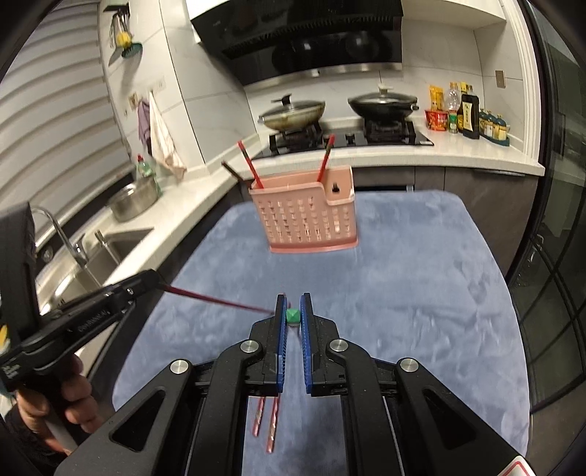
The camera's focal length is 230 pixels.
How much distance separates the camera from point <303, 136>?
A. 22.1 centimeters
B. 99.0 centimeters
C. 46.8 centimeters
B.
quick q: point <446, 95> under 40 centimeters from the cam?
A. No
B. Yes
A.
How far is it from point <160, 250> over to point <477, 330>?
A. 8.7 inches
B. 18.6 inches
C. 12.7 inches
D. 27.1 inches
D.
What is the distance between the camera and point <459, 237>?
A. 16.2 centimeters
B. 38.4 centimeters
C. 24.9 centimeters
B.
